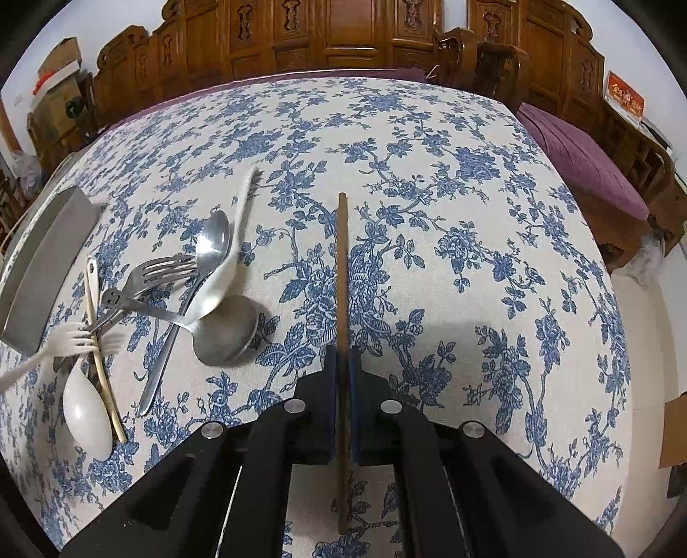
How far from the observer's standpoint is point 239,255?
167mm

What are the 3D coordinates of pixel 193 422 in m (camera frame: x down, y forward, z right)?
(0.071, 0.113, -0.080)

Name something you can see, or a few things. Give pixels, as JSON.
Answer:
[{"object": "tray", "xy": [43, 266]}]

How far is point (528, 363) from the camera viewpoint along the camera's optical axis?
121mm

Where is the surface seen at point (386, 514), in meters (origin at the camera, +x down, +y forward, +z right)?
(0.105, 0.089, 0.021)

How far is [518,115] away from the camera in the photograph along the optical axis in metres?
0.487

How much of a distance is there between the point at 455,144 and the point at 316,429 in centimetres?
28.9

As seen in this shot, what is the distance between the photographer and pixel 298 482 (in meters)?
0.099

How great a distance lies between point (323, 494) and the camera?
9.6 centimetres

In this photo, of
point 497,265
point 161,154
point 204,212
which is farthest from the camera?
point 161,154

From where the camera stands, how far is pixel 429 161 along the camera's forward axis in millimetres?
215

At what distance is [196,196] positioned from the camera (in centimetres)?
20.6

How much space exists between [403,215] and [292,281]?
0.296 ft

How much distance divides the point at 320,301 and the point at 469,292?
0.089m

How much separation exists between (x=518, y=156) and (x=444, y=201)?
6.46 inches

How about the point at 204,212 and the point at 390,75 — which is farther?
the point at 390,75

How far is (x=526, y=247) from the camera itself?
6.40 inches

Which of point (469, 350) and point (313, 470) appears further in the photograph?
point (469, 350)
